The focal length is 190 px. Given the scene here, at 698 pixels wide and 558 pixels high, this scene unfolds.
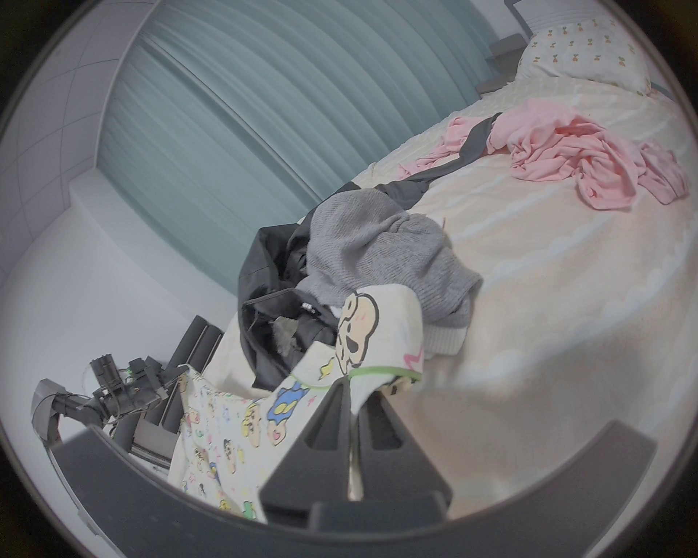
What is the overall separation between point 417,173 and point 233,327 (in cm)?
76.6

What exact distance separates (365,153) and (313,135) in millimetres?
349

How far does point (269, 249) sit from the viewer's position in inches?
12.52

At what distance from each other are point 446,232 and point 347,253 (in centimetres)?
13.2

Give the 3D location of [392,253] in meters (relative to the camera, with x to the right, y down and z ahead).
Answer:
(0.042, -0.025, 0.177)

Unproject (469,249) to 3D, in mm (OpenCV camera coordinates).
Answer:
(128, -32, 177)

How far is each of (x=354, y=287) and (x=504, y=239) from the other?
0.515ft

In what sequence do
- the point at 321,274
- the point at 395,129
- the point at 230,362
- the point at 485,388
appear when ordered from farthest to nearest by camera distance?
the point at 395,129, the point at 230,362, the point at 321,274, the point at 485,388

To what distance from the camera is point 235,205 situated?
1.361 m

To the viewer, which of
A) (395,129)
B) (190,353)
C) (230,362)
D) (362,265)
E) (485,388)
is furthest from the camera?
(190,353)

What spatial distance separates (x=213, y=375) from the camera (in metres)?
0.473

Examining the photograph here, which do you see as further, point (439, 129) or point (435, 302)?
point (439, 129)

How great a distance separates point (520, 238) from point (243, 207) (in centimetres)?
170.5

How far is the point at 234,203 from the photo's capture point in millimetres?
1355

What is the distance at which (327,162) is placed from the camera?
1114 mm

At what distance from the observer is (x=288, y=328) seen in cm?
20.5

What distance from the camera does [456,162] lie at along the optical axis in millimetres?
294

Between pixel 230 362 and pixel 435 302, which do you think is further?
pixel 230 362

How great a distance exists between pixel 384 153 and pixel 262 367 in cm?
128.0

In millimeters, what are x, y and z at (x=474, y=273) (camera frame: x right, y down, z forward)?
(109, -5, 143)

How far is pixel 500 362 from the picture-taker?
0.100 m

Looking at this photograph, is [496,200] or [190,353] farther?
[190,353]

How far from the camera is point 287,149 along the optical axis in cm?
106.4
